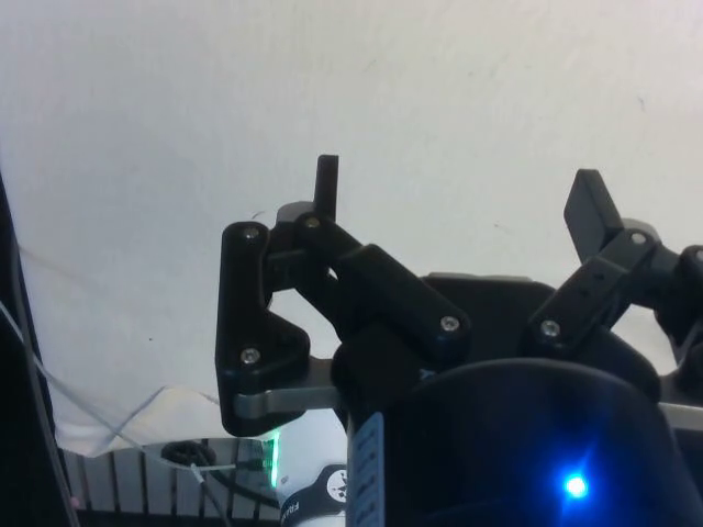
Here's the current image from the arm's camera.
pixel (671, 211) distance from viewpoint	25 inches.
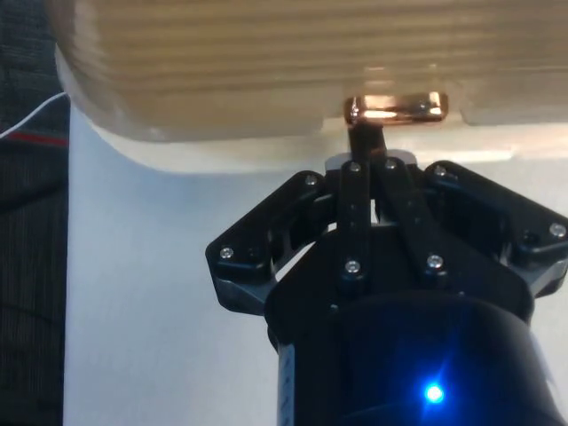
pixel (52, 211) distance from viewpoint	54 inches.
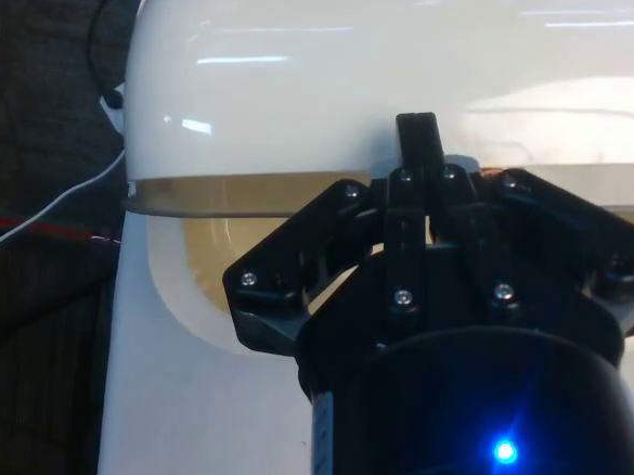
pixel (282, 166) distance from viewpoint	11 inches.
